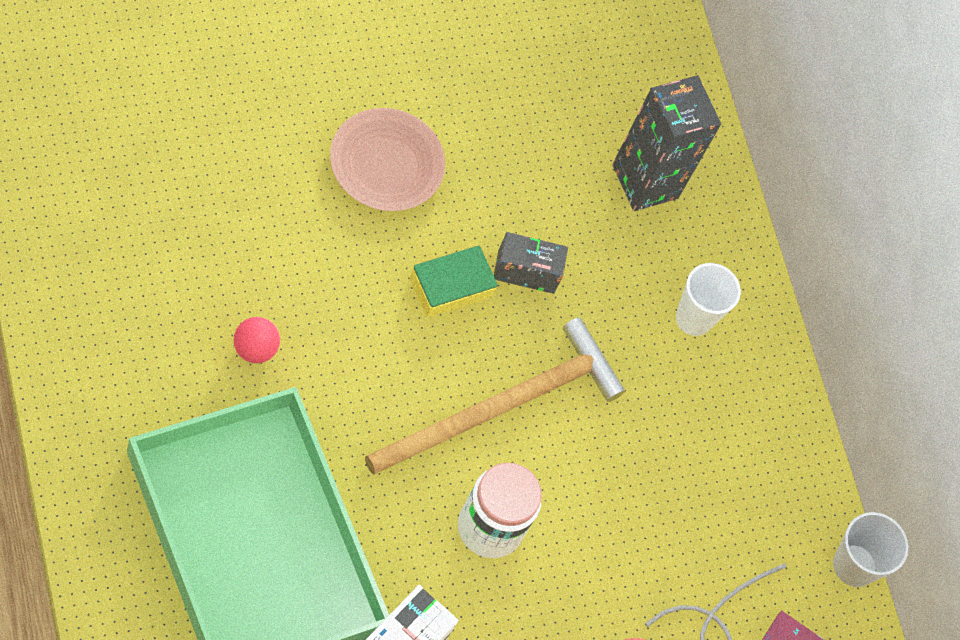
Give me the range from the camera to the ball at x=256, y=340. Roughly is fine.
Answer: Roughly 3.0 metres.
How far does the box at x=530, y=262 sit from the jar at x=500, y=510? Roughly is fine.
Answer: Roughly 0.4 metres.
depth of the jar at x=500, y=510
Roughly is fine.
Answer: Roughly 2.9 metres.
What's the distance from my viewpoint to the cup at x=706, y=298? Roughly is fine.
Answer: Roughly 3.2 metres.
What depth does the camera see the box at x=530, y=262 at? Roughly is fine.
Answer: Roughly 3.1 metres.
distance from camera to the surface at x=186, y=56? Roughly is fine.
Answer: Roughly 3.2 metres.
